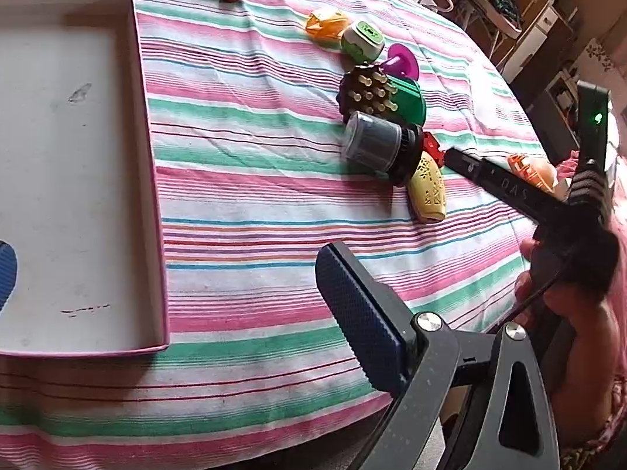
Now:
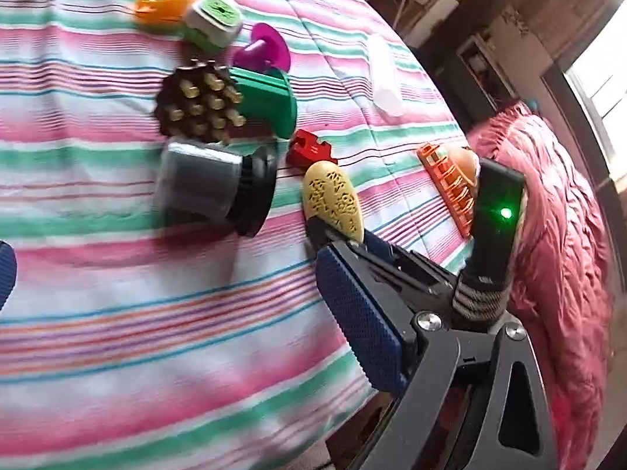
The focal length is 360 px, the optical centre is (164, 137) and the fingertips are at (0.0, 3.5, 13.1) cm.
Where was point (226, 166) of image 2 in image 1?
[393, 132]
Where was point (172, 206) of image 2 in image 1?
[354, 159]
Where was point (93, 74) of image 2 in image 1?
[288, 68]
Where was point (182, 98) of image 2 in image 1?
[361, 86]
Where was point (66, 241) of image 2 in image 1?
[290, 174]
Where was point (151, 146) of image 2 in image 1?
[334, 122]
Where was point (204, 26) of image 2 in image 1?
[360, 42]
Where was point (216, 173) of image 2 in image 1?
[387, 135]
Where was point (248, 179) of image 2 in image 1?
[404, 145]
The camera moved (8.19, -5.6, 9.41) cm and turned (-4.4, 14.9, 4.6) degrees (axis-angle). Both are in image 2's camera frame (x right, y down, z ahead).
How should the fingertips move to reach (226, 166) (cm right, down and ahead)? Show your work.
Match in image 1: (393, 132)
Lens distortion: too large to triangulate
Depth ≈ 20.3 cm
Right of the camera = (x − centre x) × depth ÷ focal length = (226 − 164) × 20.3 ÷ 360 = 3.5 cm
Down from the camera = (y − centre y) × depth ÷ focal length = (166 − 137) × 20.3 ÷ 360 = 1.6 cm
From the fingertips = (right, down, depth) − fingertips = (3.5, 1.6, 20.3) − (0.0, 3.5, 13.1) = (3.5, -1.9, 7.2) cm
Is that point where the fingertips would close? no
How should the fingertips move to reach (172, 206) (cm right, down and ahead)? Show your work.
Match in image 1: (354, 159)
Lens distortion: large, but it mostly cancels out here
Without the rotation = (354, 159) rotated by (4.4, -14.9, -4.6) degrees = (247, 120)
Shift in y = 120 − 206 = -86 px
Pixels from centre = 120 − 137 = -17 px
Depth = (focal length × move down − pixels from centre × move ahead) ÷ shift = (360 × (-5.6) − (-17) × 9.41) ÷ (-86) = (-2016 − (-159.97)) ÷ (-86) = -1856.03 ÷ (-86) = 21.6 cm
Right of the camera = (x − centre x) × depth ÷ focal length = (172 − 164) × 21.6 ÷ 360 = 0.5 cm
Down from the camera = (y − centre y) × depth ÷ focal length = (206 − 137) × 21.6 ÷ 360 = 4.1 cm
From the fingertips = (right, down, depth) − fingertips = (0.5, 4.1, 21.6) − (0.0, 3.5, 13.1) = (0.5, 0.6, 8.5) cm
Is that point where the fingertips would close? no
